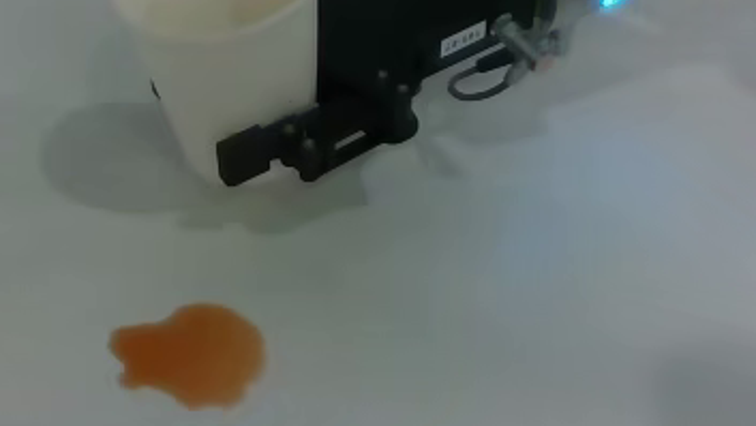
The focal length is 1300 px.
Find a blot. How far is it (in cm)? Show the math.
Pixel: (202, 356)
Endpoints: (116, 356), (264, 356)
Size in the image = 264 - 116 = 148 px
Real size ≈ 5.1 cm
Distance = focal length × real size / size in the image = 1300 × 5.1 / 148 = 44.8 cm
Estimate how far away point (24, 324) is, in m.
0.449
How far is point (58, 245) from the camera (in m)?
0.482
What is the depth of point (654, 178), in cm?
56.4
